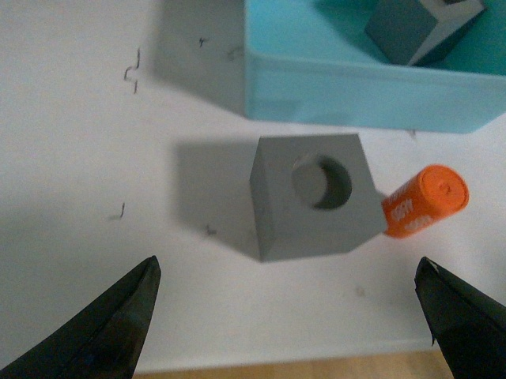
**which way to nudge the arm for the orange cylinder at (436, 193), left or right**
right

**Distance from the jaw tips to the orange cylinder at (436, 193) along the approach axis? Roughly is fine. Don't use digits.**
fifteen centimetres

